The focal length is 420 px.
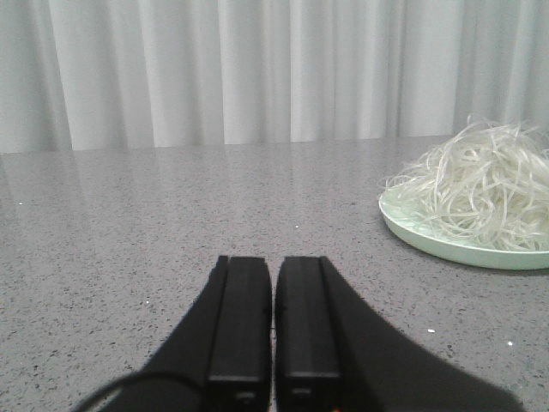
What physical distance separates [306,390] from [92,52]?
0.812 meters

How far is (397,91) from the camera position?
80.9 centimetres

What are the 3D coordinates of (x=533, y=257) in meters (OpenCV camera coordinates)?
(0.188, 0.051, 0.309)

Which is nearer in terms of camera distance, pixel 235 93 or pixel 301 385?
pixel 301 385

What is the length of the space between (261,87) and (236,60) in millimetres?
68

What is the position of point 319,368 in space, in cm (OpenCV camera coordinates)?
(0.8, 3.3, 7.6)

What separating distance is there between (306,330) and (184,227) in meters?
0.360

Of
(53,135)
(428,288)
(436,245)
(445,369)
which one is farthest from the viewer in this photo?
(53,135)

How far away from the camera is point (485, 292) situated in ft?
0.979

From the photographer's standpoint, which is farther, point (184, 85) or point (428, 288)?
point (184, 85)

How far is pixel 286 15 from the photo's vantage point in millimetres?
737

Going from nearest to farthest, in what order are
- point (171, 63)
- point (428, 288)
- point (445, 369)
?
1. point (445, 369)
2. point (428, 288)
3. point (171, 63)

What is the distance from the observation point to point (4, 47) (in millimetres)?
747

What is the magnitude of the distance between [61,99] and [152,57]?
0.666 ft

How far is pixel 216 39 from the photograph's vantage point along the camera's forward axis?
2.464ft

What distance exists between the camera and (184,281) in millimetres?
329

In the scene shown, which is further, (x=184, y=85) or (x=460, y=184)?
(x=184, y=85)

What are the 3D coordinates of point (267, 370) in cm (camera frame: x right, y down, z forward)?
(-0.1, 3.3, 7.6)

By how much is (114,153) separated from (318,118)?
0.384 m

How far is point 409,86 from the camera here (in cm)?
79.7

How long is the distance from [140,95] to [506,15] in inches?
26.50

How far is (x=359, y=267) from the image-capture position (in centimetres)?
33.8

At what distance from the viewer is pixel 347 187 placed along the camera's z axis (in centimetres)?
52.9
